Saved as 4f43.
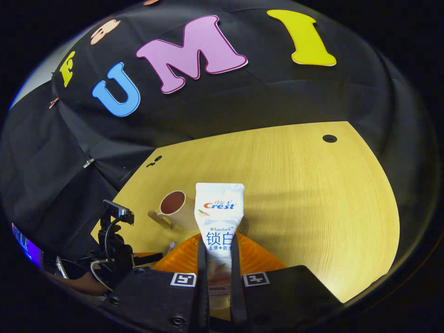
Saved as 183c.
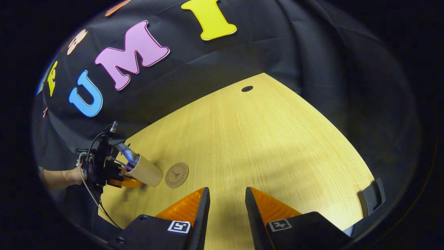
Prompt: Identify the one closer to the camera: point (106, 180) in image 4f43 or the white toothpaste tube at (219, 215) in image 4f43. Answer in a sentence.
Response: Comparing point (106, 180) in image 4f43 with the white toothpaste tube at (219, 215) in image 4f43, the nearer to the camera is the white toothpaste tube at (219, 215) in image 4f43.

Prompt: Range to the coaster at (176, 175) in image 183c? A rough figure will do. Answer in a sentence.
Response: The coaster at (176, 175) in image 183c has a depth from the camera of 13 inches.

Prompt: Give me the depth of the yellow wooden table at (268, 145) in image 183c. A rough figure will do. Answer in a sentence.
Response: The distance from the camera to the yellow wooden table at (268, 145) in image 183c is 11 inches.

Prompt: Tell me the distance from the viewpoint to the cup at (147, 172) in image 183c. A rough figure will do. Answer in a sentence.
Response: The scene depth at the cup at (147, 172) in image 183c is 12 inches.

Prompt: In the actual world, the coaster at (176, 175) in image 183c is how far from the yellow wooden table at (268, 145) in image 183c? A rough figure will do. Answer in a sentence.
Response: Going straight from the coaster at (176, 175) in image 183c to the yellow wooden table at (268, 145) in image 183c covers 10 inches.

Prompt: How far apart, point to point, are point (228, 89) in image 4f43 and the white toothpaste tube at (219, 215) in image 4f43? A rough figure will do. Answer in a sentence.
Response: A straight line from point (228, 89) in image 4f43 to the white toothpaste tube at (219, 215) in image 4f43 would be 21 inches long.

